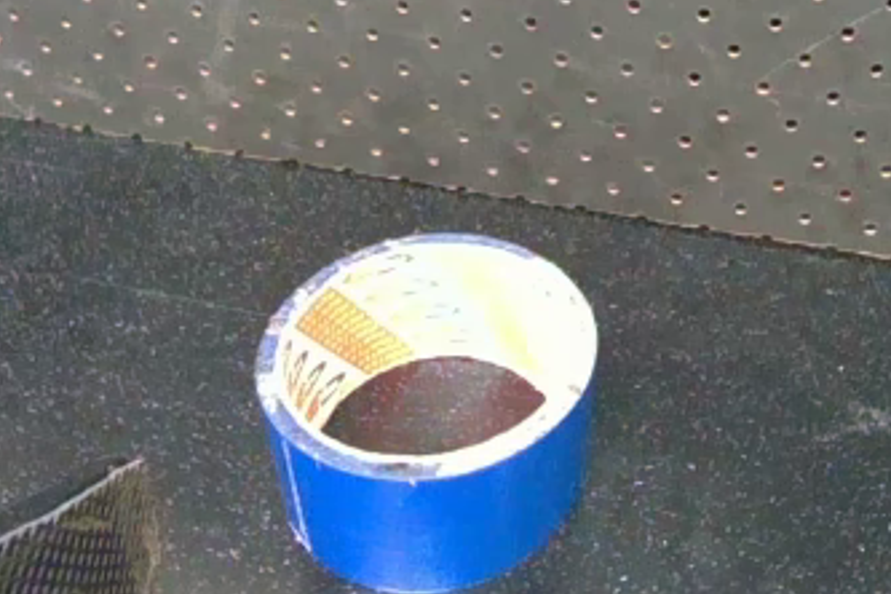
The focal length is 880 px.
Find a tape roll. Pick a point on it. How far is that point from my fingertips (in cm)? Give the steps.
Where the fingertips would meet: at (568, 470), depth ≈ 9.9 cm
Tape roll: at (418, 523), depth ≈ 20.9 cm
Ahead = object depth - fingertip depth = 20.9 - 9.9 = 11.0 cm
Right of the fingertips ≈ -3.5 cm
Down from the fingertips ≈ 4.6 cm
Distance = √(ahead² + right² + down²) = √(11.0² + (-3.5)² + 4.6²) = 12.4 cm
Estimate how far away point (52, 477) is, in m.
0.249
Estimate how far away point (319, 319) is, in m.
0.248
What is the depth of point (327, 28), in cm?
35.0
